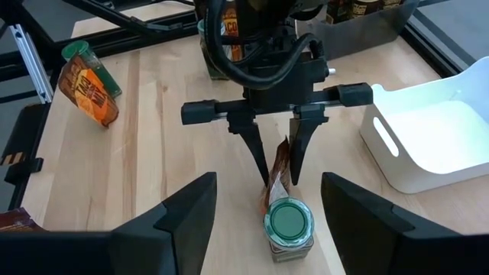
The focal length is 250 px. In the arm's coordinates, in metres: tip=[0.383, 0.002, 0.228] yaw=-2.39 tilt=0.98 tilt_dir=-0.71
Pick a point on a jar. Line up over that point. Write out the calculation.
Jar: pixel (289, 224)
Going straight down, the gripper lands at: (283, 244)
Error right in the image ≈ 0.007 m
Error up in the image ≈ 0.016 m
Image right, in the arm's axes = (cos(yaw), sin(yaw)) = (cos(-2.39), sin(-2.39)) = (-0.731, -0.683)
Image up, in the arm's axes = (-sin(yaw), cos(yaw)) = (0.683, -0.731)
Move = error right * image right + error up * image up = 0.007 * (-0.731, -0.683) + 0.016 * (0.683, -0.731) = (0.006, -0.016) m
New position = tip + move = (0.383, 0.002) + (0.006, -0.016) = (0.389, -0.014) m
Distance to move = sqrt(0.006^2 + (-0.016)^2) = 0.017 m
Lined up before the move (within 0.02 m)? 0.017 < 0.02, so yes
